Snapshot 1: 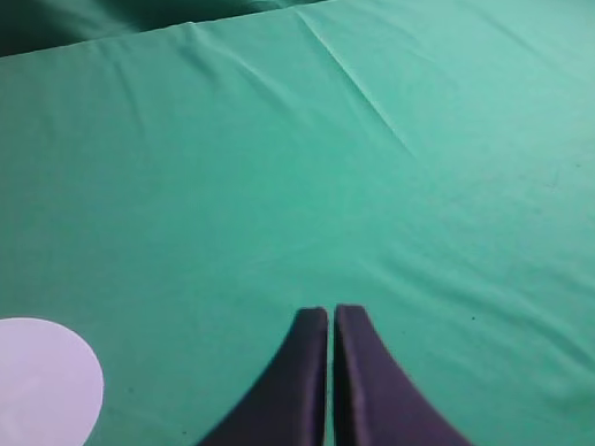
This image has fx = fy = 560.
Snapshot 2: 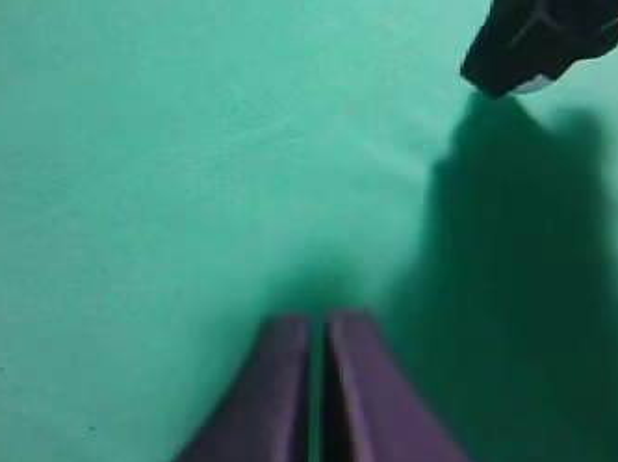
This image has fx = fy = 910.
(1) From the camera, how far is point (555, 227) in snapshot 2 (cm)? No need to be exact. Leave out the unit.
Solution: 39
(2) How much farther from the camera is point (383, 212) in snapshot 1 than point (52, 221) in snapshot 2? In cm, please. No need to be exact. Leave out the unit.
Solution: 7
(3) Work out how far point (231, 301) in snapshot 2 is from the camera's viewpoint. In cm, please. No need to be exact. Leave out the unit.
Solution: 38
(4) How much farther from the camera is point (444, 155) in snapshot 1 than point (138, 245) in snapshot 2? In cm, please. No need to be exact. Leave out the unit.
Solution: 13
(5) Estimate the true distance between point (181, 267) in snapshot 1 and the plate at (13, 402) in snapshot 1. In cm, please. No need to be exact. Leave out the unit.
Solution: 14
